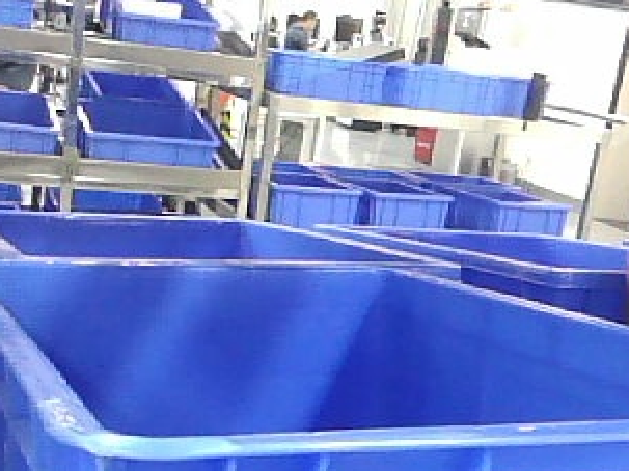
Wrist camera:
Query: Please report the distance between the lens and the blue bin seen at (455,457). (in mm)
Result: Around 297 mm.
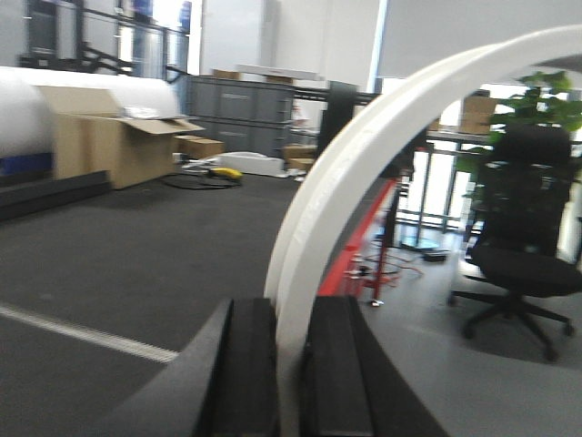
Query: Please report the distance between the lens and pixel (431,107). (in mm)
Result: Around 103 mm.
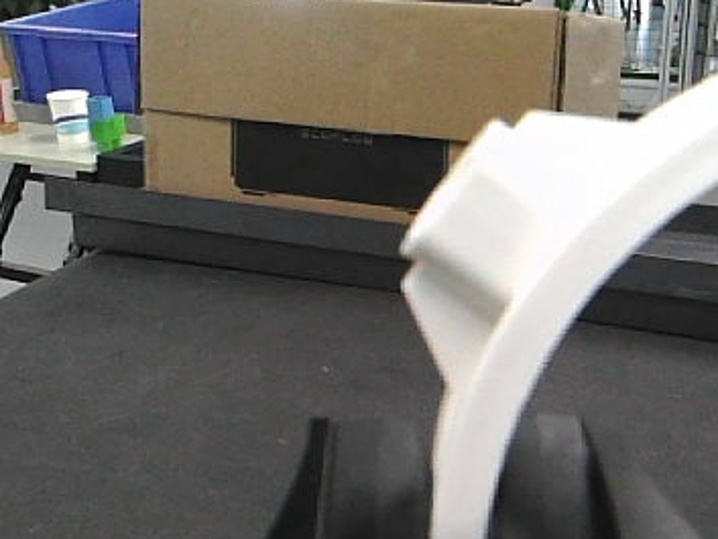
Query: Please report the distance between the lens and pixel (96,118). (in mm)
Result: Around 1700 mm.
